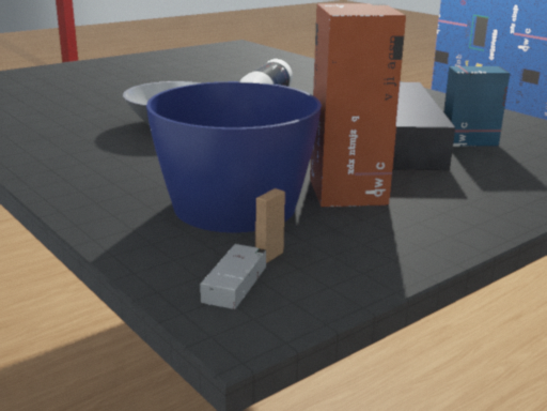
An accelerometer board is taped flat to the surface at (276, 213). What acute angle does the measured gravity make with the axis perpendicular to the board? about 90 degrees
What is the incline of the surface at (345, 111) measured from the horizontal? about 90 degrees
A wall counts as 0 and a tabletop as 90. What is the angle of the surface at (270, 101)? about 8 degrees
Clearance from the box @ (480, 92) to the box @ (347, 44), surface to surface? about 0.17 metres
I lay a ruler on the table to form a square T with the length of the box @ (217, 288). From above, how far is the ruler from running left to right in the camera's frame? about 18 degrees
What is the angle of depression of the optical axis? about 24 degrees
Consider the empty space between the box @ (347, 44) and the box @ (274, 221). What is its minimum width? about 0.11 metres
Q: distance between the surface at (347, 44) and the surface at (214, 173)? about 0.18 metres
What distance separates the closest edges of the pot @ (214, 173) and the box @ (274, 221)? about 0.03 metres
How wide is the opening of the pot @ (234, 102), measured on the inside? about 0.17 metres
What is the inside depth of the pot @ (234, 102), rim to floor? about 0.11 metres
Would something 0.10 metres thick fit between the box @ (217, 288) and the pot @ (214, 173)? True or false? false
